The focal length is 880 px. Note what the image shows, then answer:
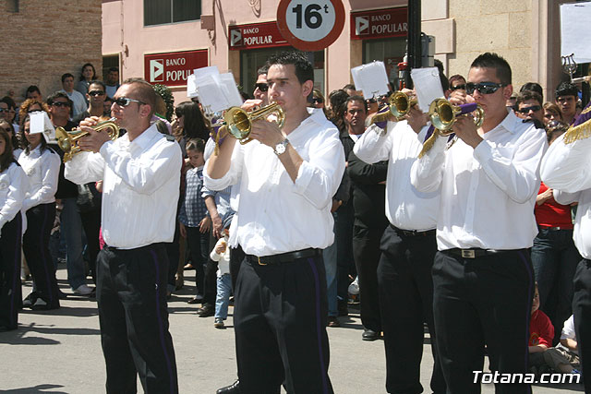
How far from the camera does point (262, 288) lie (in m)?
4.73

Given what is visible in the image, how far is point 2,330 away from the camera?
8766 millimetres

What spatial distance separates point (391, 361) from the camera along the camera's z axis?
20.4 feet

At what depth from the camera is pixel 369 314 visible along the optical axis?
843cm

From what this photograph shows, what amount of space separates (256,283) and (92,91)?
6727mm

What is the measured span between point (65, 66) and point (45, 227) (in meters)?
11.2

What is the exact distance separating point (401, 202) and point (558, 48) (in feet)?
31.0

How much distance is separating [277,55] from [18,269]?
5.05m

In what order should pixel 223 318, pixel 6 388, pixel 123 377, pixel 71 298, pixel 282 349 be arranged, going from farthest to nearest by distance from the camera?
1. pixel 71 298
2. pixel 223 318
3. pixel 6 388
4. pixel 123 377
5. pixel 282 349

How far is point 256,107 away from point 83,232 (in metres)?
7.89

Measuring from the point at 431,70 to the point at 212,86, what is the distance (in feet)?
4.69

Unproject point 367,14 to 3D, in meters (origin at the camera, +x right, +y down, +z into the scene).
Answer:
(1.63, -4.11, 19.72)

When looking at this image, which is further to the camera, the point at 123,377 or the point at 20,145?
the point at 20,145

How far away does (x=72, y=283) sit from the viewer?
10805 mm

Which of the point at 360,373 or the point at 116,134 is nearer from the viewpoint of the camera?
the point at 116,134

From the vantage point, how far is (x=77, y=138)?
574cm

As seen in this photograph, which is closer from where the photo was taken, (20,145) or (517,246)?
(517,246)

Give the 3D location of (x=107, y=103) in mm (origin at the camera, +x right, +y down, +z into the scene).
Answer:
(-2604, -1292, 12141)

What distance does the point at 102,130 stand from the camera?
5633 mm

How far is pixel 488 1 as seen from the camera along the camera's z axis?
15359 millimetres

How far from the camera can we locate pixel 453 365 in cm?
508

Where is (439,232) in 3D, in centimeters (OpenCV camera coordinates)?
(86, 22, 527)

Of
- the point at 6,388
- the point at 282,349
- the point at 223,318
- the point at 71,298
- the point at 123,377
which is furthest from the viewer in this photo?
the point at 71,298
